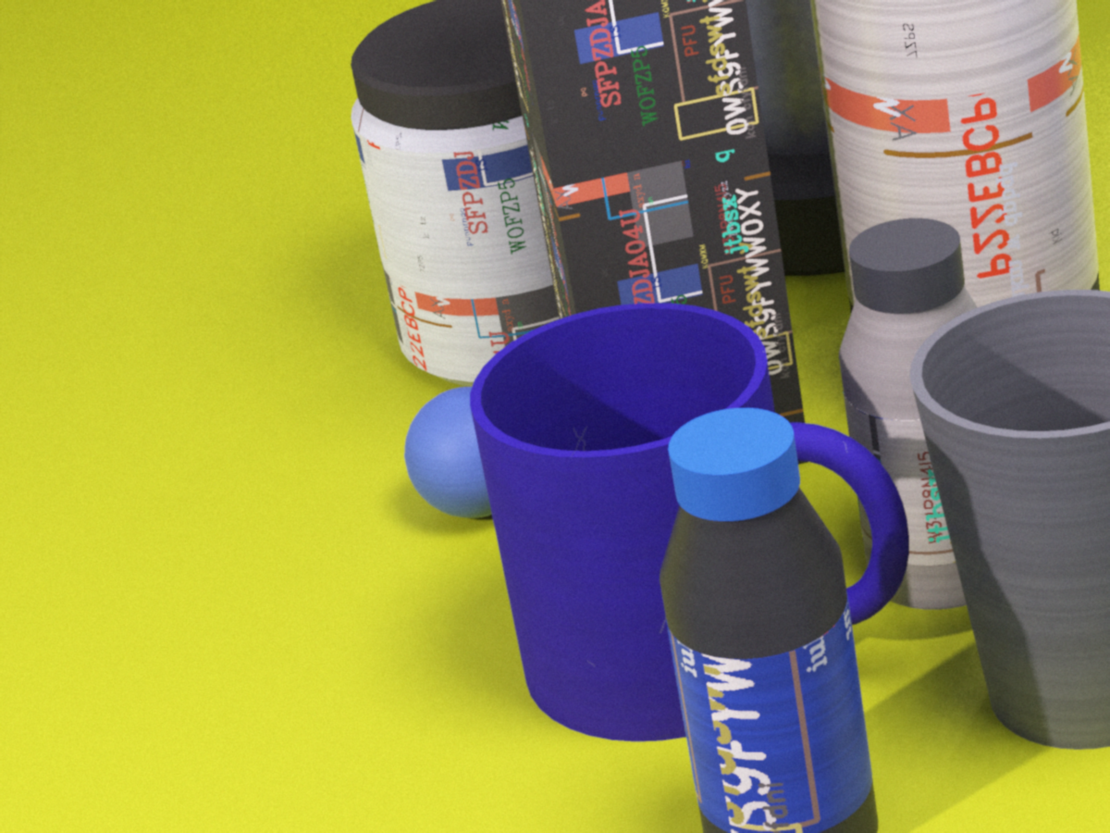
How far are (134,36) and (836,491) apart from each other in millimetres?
514

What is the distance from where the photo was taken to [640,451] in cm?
80.2

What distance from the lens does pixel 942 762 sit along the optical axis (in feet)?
2.690

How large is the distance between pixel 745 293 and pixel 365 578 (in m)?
0.142

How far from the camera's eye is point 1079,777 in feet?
2.643

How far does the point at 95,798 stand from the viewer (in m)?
0.867

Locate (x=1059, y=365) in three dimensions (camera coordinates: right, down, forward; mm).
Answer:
(132, -13, 821)

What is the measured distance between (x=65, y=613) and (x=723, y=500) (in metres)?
0.288

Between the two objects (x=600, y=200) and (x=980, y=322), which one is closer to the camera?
(x=980, y=322)

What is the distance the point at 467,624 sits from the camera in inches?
35.89

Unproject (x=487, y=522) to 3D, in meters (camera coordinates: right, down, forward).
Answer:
(-0.021, 0.032, 0.958)

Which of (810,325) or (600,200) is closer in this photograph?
(600,200)

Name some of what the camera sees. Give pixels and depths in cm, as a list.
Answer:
- mug [624,500]: 80.9 cm

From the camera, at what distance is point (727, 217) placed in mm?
912

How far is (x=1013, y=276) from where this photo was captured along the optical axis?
36.09 inches

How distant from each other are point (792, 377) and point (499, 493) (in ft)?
0.469

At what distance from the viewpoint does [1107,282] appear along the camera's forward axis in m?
1.023

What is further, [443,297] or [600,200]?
[443,297]
